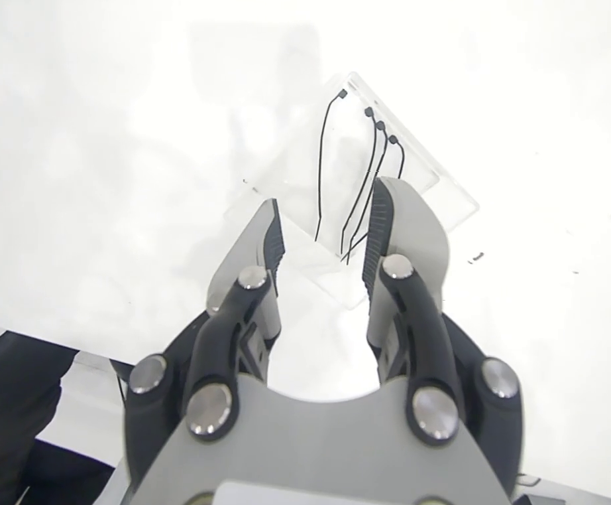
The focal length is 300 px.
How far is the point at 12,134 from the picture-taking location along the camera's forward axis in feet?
0.557

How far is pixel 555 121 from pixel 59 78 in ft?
0.902

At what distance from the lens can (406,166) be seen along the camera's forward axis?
6.67 inches

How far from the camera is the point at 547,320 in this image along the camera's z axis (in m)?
0.234

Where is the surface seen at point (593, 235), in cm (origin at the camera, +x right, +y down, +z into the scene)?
(19.8, -1.2, 19.1)

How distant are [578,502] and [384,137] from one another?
2.734 m

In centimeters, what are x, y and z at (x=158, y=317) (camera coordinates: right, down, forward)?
(-11.1, 4.5, 24.5)

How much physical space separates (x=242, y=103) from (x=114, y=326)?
19.9cm

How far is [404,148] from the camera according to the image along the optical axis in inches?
6.44

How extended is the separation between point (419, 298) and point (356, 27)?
135 millimetres

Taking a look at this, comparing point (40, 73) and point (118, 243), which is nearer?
point (40, 73)

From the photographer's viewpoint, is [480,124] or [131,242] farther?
[131,242]

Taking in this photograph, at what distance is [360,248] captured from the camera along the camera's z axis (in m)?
0.203

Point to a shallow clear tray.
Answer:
(444, 190)

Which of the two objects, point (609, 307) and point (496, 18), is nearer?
point (496, 18)

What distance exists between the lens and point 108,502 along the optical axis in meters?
0.454

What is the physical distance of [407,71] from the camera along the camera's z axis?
0.140 metres

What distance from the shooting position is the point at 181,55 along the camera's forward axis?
142 mm
